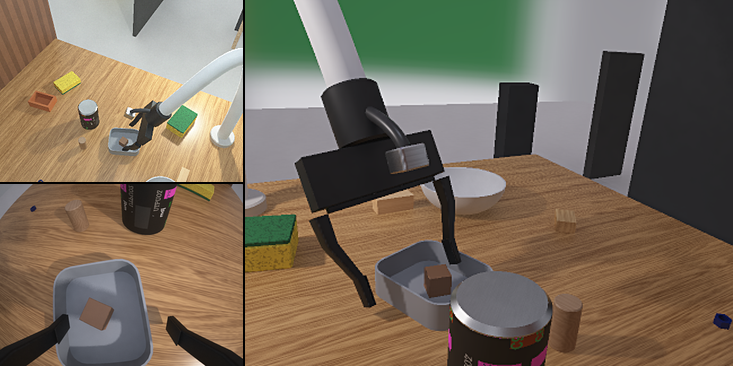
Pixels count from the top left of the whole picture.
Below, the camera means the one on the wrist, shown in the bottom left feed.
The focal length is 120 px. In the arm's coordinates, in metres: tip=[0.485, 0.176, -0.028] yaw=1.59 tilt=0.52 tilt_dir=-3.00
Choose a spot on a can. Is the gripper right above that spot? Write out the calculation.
Can: at (146, 207)
Where the gripper would land: (118, 324)
Gap right in the picture ≈ 0.033 m
Gap up in the picture ≈ 0.126 m
Picture right, in the arm's axes = (cos(yaw), sin(yaw)) = (cos(1.59), sin(1.59)) = (-0.019, 1.000)
Picture up, in the arm's axes = (-sin(yaw), cos(yaw)) = (-1.000, -0.019)
Move = gap right × picture right + gap up × picture up = 0.033 × (-0.019, 1.000) + 0.126 × (-1.000, -0.019) = (-0.127, 0.031) m
Goal = tip + move = (0.485, 0.176) + (-0.127, 0.031) = (0.358, 0.207) m
Length of the move = √((-0.127)² + 0.031²) = 0.131 m
Lined up (within 0.02 m)? 0.131 ≥ 0.02, so no
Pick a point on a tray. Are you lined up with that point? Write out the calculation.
Tray: at (122, 323)
Where the gripper would land: (118, 324)
Gap right in the picture ≈ 0.004 m
Gap up in the picture ≈ 0.001 m
Picture right, in the arm's axes = (cos(yaw), sin(yaw)) = (cos(1.59), sin(1.59)) = (-0.019, 1.000)
Picture up, in the arm's axes = (-sin(yaw), cos(yaw)) = (-1.000, -0.019)
Move = gap right × picture right + gap up × picture up = 0.004 × (-0.019, 1.000) + 0.001 × (-1.000, -0.019) = (-0.001, 0.004) m
Goal = tip + move = (0.485, 0.176) + (-0.001, 0.004) = (0.484, 0.180) m
Length of the move = √((-0.001)² + 0.004²) = 0.004 m
Lined up (within 0.02 m)? 0.004 < 0.02, so yes
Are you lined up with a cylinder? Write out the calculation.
Cylinder: at (77, 215)
Where the gripper would land: (118, 324)
Gap right in the picture ≈ -0.062 m
Gap up in the picture ≈ 0.142 m
Picture right, in the arm's axes = (cos(yaw), sin(yaw)) = (cos(1.59), sin(1.59)) = (-0.019, 1.000)
Picture up, in the arm's axes = (-sin(yaw), cos(yaw)) = (-1.000, -0.019)
Move = gap right × picture right + gap up × picture up = -0.062 × (-0.019, 1.000) + 0.142 × (-1.000, -0.019) = (-0.141, -0.065) m
Goal = tip + move = (0.485, 0.176) + (-0.141, -0.065) = (0.344, 0.111) m
Length of the move = √((-0.141)² + (-0.065)²) = 0.155 m
Lined up (within 0.02 m)? 0.155 ≥ 0.02, so no
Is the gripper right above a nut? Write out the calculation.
Nut: at (33, 208)
Where the gripper would land: (118, 324)
Gap right in the picture ≈ -0.229 m
Gap up in the picture ≈ 0.246 m
Picture right, in the arm's axes = (cos(yaw), sin(yaw)) = (cos(1.59), sin(1.59)) = (-0.019, 1.000)
Picture up, in the arm's axes = (-sin(yaw), cos(yaw)) = (-1.000, -0.019)
Move = gap right × picture right + gap up × picture up = -0.229 × (-0.019, 1.000) + 0.246 × (-1.000, -0.019) = (-0.242, -0.234) m
Goal = tip + move = (0.485, 0.176) + (-0.242, -0.234) = (0.243, -0.058) m
Length of the move = √((-0.242)² + (-0.234)²) = 0.337 m
Lined up (within 0.02 m)? 0.337 ≥ 0.02, so no
